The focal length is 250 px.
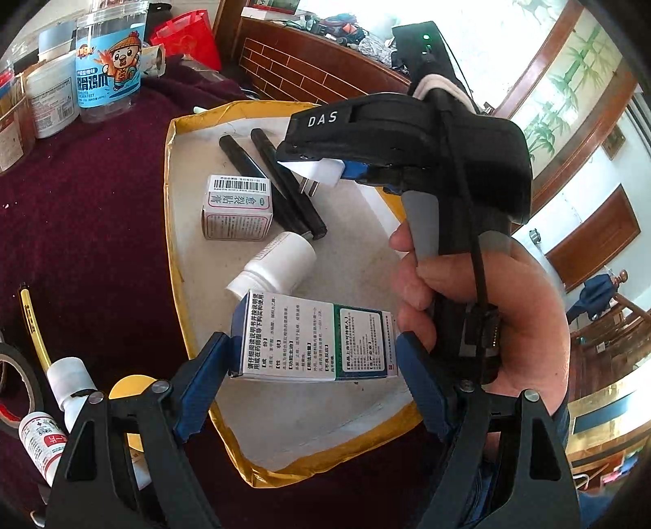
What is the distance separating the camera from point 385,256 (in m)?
0.222

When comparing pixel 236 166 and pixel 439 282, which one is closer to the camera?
pixel 439 282

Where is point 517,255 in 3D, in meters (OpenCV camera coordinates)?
(0.100, -0.006, 0.092)

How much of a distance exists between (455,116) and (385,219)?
0.529 feet

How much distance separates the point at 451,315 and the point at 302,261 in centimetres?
9.3

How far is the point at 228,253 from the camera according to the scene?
175 mm

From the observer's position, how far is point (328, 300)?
7.18 inches

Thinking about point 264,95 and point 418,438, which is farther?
point 264,95

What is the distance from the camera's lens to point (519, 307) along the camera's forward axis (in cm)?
7.4

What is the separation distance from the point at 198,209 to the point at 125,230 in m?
0.063

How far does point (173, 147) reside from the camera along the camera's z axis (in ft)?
0.647

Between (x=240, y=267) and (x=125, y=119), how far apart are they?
26.8 cm

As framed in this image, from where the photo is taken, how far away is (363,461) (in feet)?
0.420

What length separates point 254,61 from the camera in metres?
0.827

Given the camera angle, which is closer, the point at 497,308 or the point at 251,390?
the point at 497,308

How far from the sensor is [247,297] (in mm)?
105

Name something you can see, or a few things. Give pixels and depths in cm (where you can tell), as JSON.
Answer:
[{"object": "yellow pen", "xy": [32, 322]}, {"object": "maroon cloth", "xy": [81, 228]}, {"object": "white bottle", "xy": [280, 263], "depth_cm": 14.9}, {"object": "black tubes", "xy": [280, 180], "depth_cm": 21.2}, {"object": "small white barcoded box", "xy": [238, 208], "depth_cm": 15.4}, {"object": "tape roll", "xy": [16, 387]}]

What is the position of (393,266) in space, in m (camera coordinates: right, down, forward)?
(0.072, 0.000, 0.219)
